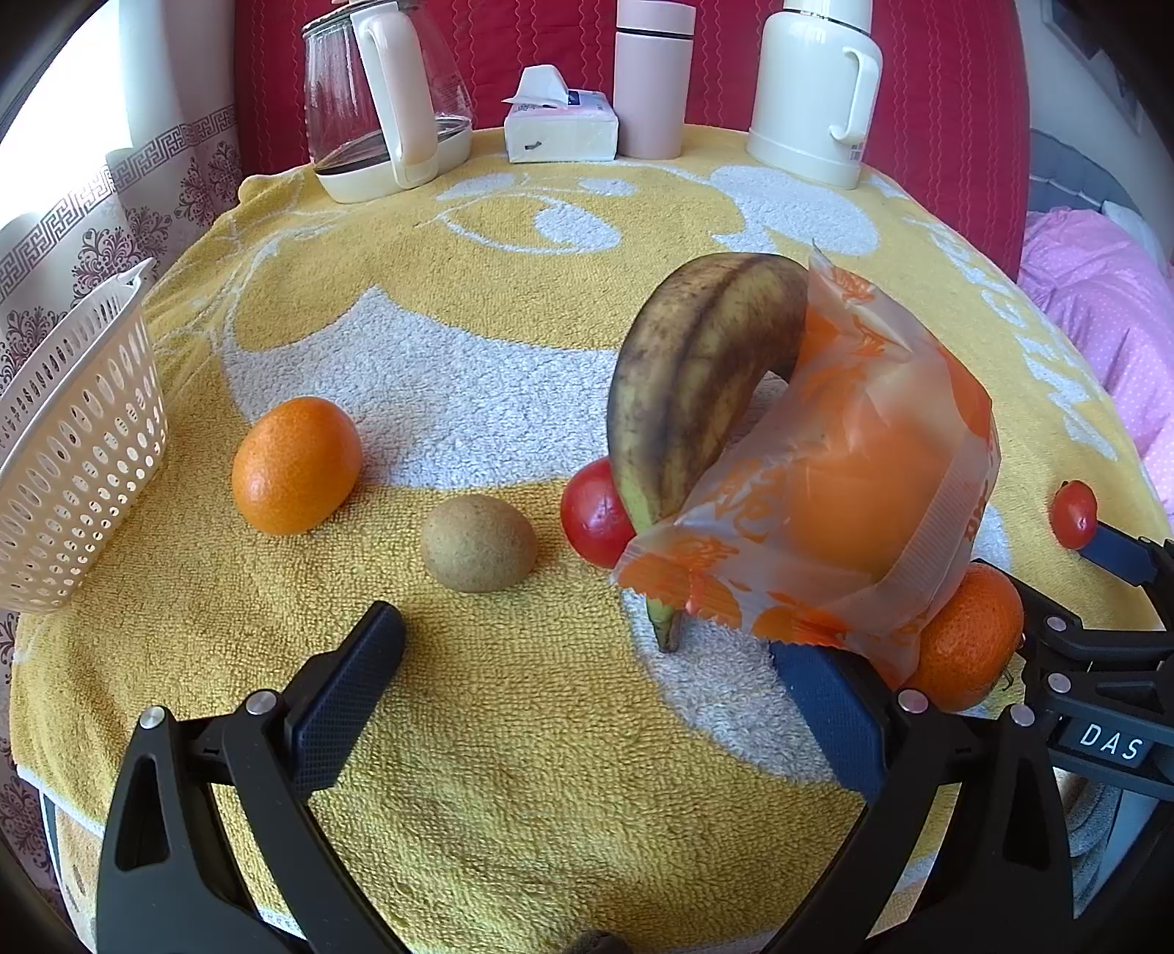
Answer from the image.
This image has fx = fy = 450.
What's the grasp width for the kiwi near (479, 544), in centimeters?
2.9 centimeters

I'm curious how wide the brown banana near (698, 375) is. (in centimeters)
2.9 centimeters

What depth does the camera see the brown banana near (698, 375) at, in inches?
3.2 inches

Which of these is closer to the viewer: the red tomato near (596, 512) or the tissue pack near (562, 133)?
The red tomato

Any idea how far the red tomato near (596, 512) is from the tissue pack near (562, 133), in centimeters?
34.5 centimeters

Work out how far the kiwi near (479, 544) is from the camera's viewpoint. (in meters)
0.101 meters

